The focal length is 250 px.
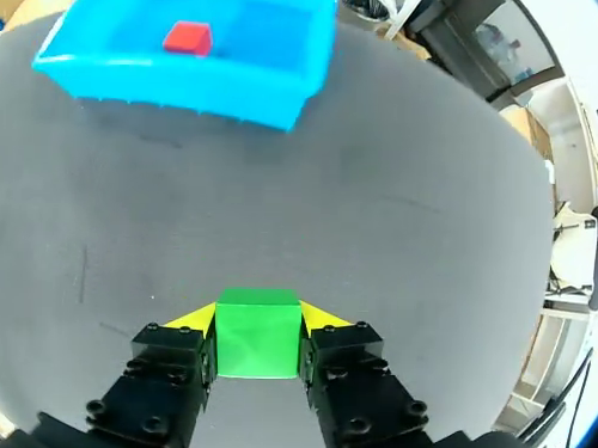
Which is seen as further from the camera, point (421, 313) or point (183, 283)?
point (421, 313)

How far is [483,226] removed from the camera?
8.99 inches

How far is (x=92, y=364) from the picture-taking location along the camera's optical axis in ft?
0.473

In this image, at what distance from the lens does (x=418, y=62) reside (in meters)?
0.223

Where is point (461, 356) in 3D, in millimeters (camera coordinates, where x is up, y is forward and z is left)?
(-153, 218, -192)

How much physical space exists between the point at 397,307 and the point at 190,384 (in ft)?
0.611

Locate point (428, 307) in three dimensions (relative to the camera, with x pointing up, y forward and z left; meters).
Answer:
(-0.079, 0.208, -0.125)

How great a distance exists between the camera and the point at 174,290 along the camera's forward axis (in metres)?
0.166

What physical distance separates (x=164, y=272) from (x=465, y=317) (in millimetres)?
296

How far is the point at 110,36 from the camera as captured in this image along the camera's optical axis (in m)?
0.152

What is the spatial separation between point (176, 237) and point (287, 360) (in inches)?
4.78

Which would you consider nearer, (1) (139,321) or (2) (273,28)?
(1) (139,321)

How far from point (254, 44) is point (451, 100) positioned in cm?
22.4

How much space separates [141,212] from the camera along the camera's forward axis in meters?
0.163

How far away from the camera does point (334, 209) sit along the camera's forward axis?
0.192 metres

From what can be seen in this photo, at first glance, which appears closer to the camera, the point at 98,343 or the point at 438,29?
the point at 98,343

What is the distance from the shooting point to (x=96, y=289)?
0.495 feet
